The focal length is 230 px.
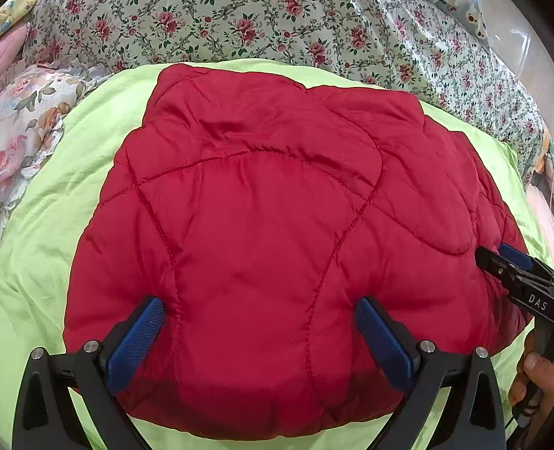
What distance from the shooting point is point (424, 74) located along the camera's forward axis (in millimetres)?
365

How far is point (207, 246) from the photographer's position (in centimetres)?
10.1

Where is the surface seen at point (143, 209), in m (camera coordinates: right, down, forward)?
(-0.071, -0.009, 0.107)

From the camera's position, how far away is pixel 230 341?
0.086 meters

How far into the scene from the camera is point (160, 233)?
0.333ft

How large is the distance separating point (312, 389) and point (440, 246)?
0.108 m

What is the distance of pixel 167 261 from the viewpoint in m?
0.096

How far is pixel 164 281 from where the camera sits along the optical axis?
9.3cm

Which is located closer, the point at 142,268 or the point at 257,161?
the point at 142,268

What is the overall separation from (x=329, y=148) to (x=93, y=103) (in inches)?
15.74

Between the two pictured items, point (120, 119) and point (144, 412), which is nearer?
point (144, 412)

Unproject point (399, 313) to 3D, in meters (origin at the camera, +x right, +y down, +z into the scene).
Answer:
(0.064, 0.045, 0.099)

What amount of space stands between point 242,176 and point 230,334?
0.082 metres

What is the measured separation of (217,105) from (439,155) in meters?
0.195

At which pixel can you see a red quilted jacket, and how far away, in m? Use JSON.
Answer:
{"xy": [270, 226], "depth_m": 0.109}

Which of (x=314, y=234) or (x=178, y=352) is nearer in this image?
(x=178, y=352)

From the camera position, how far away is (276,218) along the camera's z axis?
11.1cm

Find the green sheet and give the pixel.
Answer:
(48, 255)

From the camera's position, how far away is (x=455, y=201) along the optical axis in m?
0.135
